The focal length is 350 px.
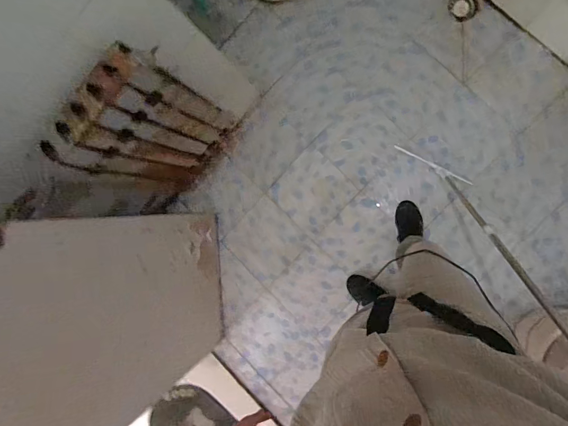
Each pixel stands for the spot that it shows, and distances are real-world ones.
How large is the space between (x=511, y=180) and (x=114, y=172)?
146.0 cm

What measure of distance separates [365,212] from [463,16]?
91.5cm

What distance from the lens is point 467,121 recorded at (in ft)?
4.497

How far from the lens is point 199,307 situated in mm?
1471

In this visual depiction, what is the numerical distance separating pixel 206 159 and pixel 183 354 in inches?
30.71

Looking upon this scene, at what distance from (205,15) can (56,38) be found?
3.318 ft

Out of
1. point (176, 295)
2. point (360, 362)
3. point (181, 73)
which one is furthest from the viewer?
point (176, 295)

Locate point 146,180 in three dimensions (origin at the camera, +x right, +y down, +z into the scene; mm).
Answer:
(-479, -112, 1254)

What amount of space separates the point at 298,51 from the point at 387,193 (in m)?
0.823

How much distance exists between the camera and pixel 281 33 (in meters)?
1.662

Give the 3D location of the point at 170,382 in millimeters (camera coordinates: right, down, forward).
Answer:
(-431, 648, 1365)

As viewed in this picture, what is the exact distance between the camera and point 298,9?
5.267ft

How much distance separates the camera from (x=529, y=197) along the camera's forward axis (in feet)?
4.470

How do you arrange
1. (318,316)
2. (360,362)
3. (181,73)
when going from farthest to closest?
(318,316) → (181,73) → (360,362)

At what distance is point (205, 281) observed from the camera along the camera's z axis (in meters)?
1.503

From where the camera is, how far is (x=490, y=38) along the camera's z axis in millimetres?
1357

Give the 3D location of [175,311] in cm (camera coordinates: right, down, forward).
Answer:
(-41.3, 37.5, 135.9)

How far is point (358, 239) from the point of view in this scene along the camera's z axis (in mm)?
1498

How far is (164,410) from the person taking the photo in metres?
1.619

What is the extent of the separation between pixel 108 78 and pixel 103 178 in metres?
0.370

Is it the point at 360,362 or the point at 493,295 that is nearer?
the point at 360,362

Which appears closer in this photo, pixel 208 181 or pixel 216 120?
pixel 216 120

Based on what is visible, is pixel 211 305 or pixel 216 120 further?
pixel 211 305
